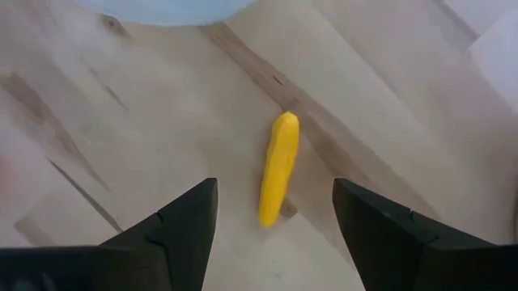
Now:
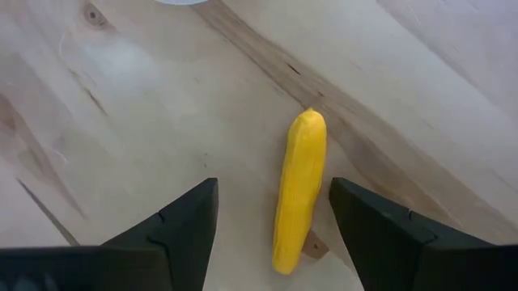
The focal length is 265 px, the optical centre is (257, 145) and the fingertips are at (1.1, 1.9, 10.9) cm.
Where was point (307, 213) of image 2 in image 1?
[284, 186]
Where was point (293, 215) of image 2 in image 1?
[274, 187]
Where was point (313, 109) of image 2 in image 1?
[291, 112]
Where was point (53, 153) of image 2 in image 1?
[79, 138]
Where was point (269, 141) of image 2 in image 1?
[257, 133]
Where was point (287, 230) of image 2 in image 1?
[270, 198]
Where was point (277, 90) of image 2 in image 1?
[263, 95]
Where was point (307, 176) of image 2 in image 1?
[285, 160]
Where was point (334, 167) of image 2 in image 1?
[303, 153]
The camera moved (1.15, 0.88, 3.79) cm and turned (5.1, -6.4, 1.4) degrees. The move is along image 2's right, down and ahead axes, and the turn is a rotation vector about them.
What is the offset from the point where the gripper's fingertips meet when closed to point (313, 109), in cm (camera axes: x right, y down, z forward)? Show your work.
Same point in image 1: (291, 112)
Lens distortion: small
With the camera's turn undone = (291, 112) rotated by (-5.1, 6.4, -1.4) degrees = (321, 134)
Shift in y = 134 - 109 = 25 px
Pixels from centre = 134 - 145 = -11 px
Depth = (focal length · move down - pixels from centre · move ahead) / shift = (265 · 0.88 - (-11) · 3.79) / 25 = (233.2 - (-41.69)) / 25 = 274.89 / 25 = 11.0 cm
Right of the camera = (x - centre x) · depth / focal length = (313 - 257) · 11.0 / 265 = 2.3 cm
Down from the camera = (y - centre y) · depth / focal length = (109 - 145) · 11.0 / 265 = -1.5 cm
From the fingertips = (right, down, depth) - fingertips = (2.3, -1.5, 11.0) - (1.1, 1.9, 10.9) = (1.2, -3.4, 0.1) cm
Would the fingertips close on that exact spot? no
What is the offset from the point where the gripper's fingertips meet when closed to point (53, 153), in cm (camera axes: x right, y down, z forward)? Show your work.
Same point in image 1: (79, 138)
Lens distortion: small
With the camera's turn undone = (79, 138) rotated by (-5.1, 6.4, -1.4) degrees = (119, 165)
Shift in x = 119 - 53 = 66 px
Pixels from centre = 119 - 257 = -138 px
Depth = (focal length · move right - pixels from centre · move ahead) / shift = (265 · 1.15 - (-138) · 3.79) / 66 = (304.75 - (-523.02)) / 66 = 827.77 / 66 = 12.5 cm
Right of the camera ≈ -9.8 cm
Down from the camera ≈ 0.4 cm
From the fingertips = (right, down, depth) - fingertips = (-9.8, 0.4, 12.5) - (1.1, 1.9, 10.9) = (-10.9, -1.5, 1.6) cm
Would the fingertips close on that exact spot? no
